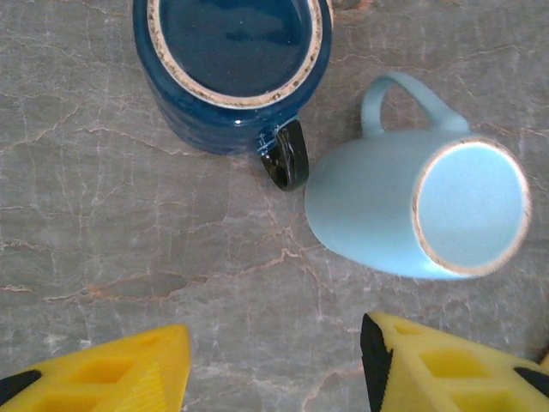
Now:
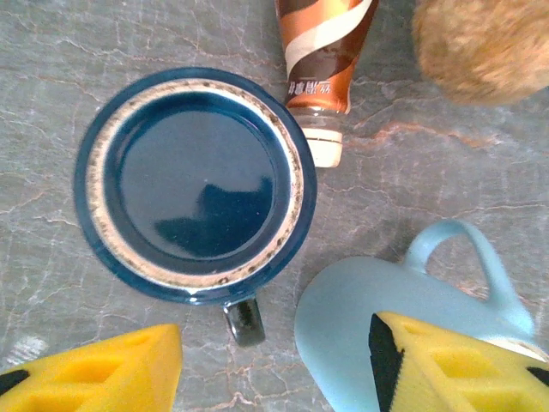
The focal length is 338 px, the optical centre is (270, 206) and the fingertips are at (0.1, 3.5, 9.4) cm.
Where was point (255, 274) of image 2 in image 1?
[299, 88]
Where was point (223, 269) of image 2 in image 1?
[273, 88]
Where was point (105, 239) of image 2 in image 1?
[177, 78]
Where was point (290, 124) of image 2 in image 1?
out of view
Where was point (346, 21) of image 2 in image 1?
out of view
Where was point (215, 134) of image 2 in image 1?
out of view
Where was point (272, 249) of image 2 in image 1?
[307, 64]
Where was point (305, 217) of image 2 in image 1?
[327, 42]
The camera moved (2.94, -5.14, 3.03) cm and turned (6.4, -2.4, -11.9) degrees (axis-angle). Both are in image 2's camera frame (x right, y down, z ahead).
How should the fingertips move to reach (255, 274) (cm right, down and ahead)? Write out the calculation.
Same point in image 1: (299, 88)
Lens distortion: small
With the camera's turn undone = (299, 88) rotated by (-6.4, 2.4, 11.9) degrees = (331, 138)
Disparity in y = 138 - 274 = -136 px
Pixels from centre = 138 - 206 = -68 px
Depth = (focal length * move down - pixels from centre * move ahead) / disparity = (338 * (-5.14) - (-68) * 3.03) / (-136) = (-1737.32 - (-206.04)) / (-136) = -1531.28 / (-136) = 11.3 cm
Right of the camera = (x - centre x) * depth / focal length = (255 - 270) * 11.3 / 338 = -0.5 cm
Down from the camera = (y - centre y) * depth / focal length = (274 - 206) * 11.3 / 338 = 2.3 cm
Offset = (right, down, depth) - fingertips = (-0.5, 2.3, 11.3) - (0.1, 3.5, 9.4) = (-0.6, -1.2, 1.9) cm
Between the fingers? no
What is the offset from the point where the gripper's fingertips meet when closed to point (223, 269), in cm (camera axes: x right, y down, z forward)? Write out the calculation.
Same point in image 1: (273, 88)
Lens distortion: small
With the camera's turn undone = (273, 88) rotated by (-6.4, 2.4, 11.9) degrees = (307, 133)
Disparity in y = 133 - 269 = -136 px
Pixels from centre = 133 - 206 = -73 px
Depth = (focal length * move down - pixels from centre * move ahead) / disparity = (338 * (-5.14) - (-73) * 3.03) / (-136) = (-1737.32 - (-221.19)) / (-136) = -1516.13 / (-136) = 11.1 cm
Right of the camera = (x - centre x) * depth / focal length = (223 - 270) * 11.1 / 338 = -1.5 cm
Down from the camera = (y - centre y) * depth / focal length = (269 - 206) * 11.1 / 338 = 2.1 cm
Offset = (right, down, depth) - fingertips = (-1.5, 2.1, 11.1) - (0.1, 3.5, 9.4) = (-1.6, -1.4, 1.7) cm
Between the fingers? no
